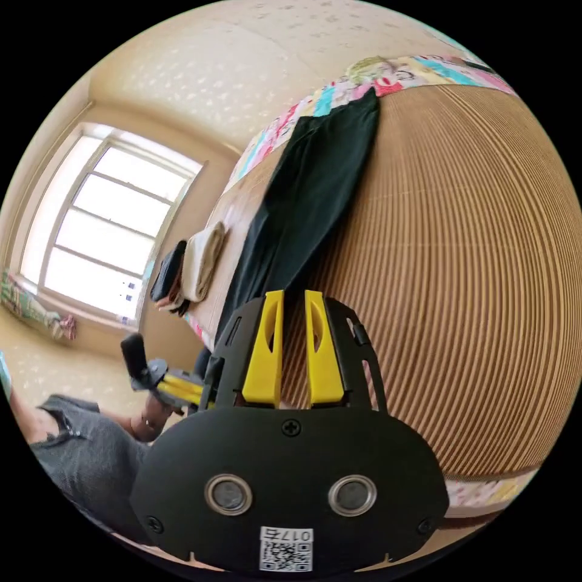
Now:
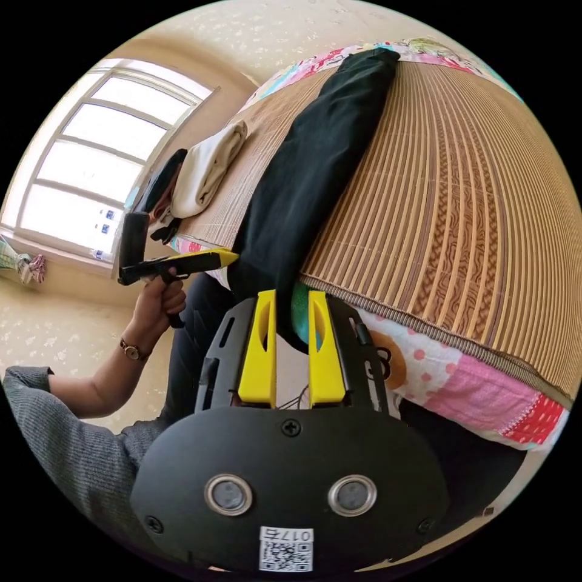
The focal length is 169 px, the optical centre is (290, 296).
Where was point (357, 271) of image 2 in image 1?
hidden
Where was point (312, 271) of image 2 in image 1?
hidden
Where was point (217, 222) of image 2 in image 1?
[210, 312]
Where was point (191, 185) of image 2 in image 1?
[192, 276]
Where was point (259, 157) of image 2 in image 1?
[230, 266]
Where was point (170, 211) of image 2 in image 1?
[181, 295]
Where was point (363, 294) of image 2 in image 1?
hidden
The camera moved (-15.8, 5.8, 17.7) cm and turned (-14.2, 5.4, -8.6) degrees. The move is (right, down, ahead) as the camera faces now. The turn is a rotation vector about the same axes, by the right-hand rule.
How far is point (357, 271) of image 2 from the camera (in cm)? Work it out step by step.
Same point in image 1: hidden, so can't triangulate
Depth by eye ~ 15.6 cm
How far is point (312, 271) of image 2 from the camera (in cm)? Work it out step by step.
Same point in image 1: hidden, so can't triangulate
Depth by eye ~ 18.5 cm
